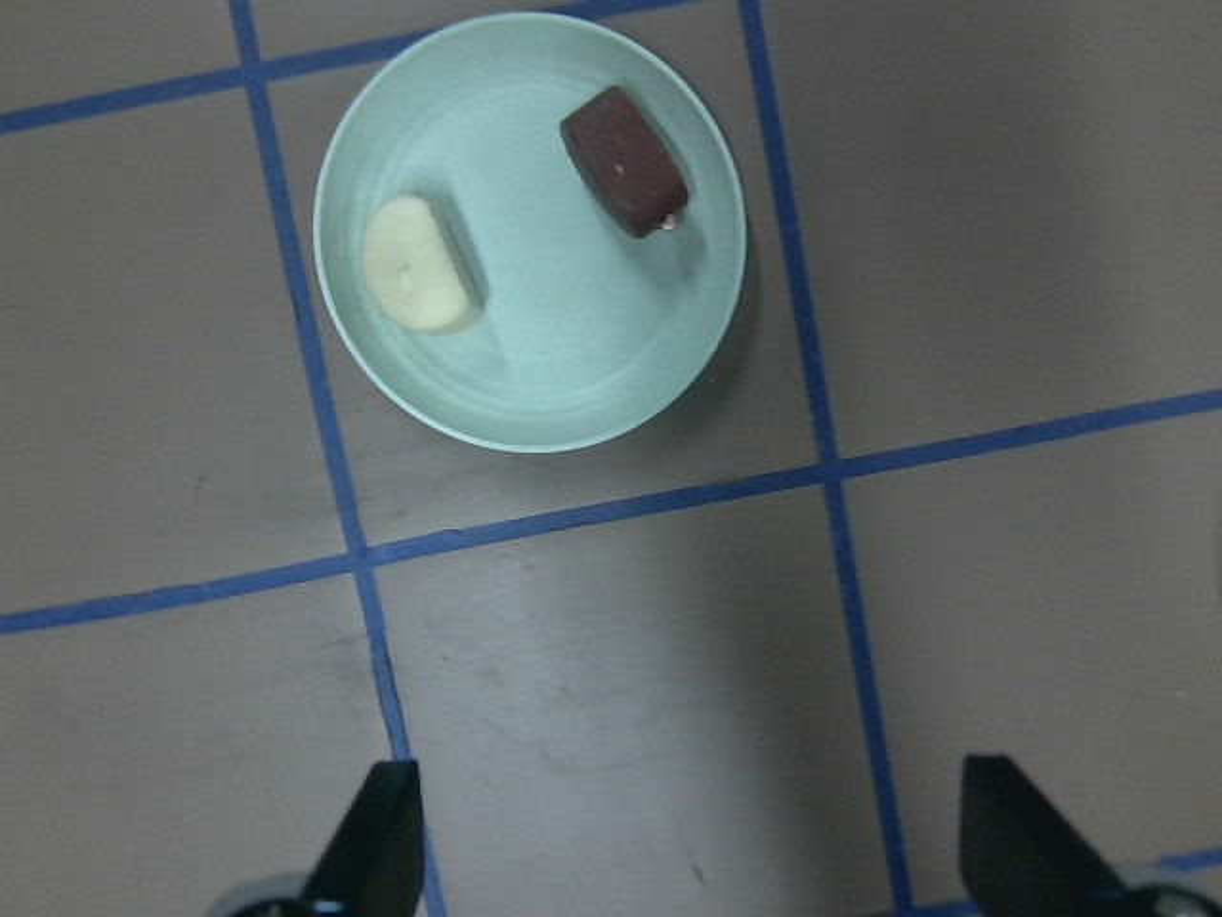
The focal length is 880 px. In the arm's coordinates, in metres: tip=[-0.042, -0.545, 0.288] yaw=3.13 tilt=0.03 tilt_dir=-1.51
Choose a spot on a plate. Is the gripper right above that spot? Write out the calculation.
Plate: pixel (600, 323)
Spot straight below the gripper: (642, 531)
Offset right in the image ≈ -0.020 m
Offset up in the image ≈ 0.104 m
Image right, in the arm's axes = (cos(yaw), sin(yaw)) = (cos(3.13), sin(3.13)) = (-1.000, 0.012)
Image up, in the arm's axes = (-sin(yaw), cos(yaw)) = (-0.012, -1.000)
Move = offset right * image right + offset up * image up = -0.020 * (-1.000, 0.012) + 0.104 * (-0.012, -1.000) = (0.019, -0.104) m
Goal = tip + move = (-0.042, -0.545) + (0.019, -0.104) = (-0.023, -0.649) m
Length of the move = sqrt(0.019^2 + (-0.104)^2) = 0.106 m
Lined up (within 0.02 m)? 0.106 >= 0.02, so no
